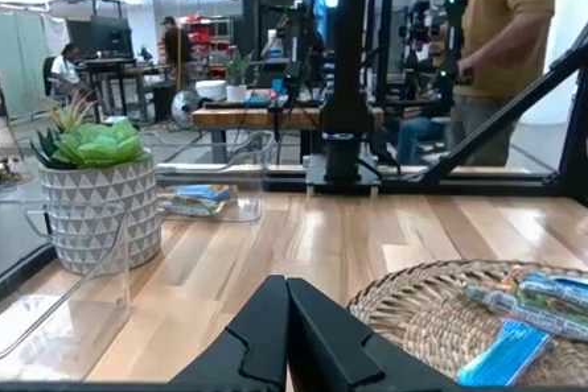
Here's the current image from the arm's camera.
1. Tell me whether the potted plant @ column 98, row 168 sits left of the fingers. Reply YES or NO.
YES
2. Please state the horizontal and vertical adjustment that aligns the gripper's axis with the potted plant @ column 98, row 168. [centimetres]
17.7 centimeters left, 4.4 centimeters down
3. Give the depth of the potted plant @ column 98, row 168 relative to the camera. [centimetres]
around 46.1 centimeters
